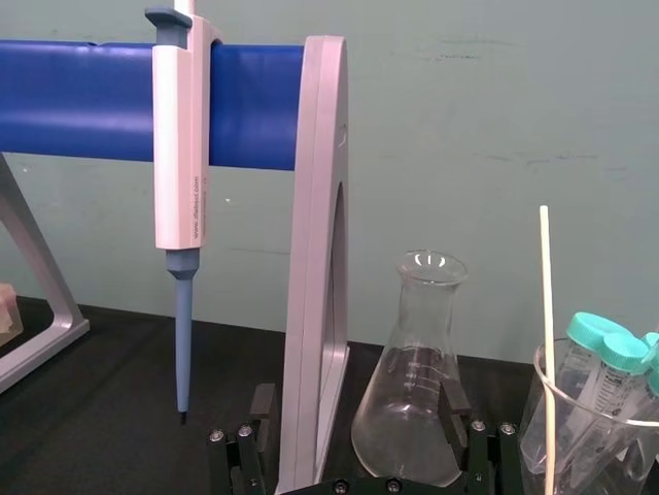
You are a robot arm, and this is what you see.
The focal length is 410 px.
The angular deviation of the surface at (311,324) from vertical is 16°.
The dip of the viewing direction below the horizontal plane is 23°.
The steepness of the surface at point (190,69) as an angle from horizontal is 87°.
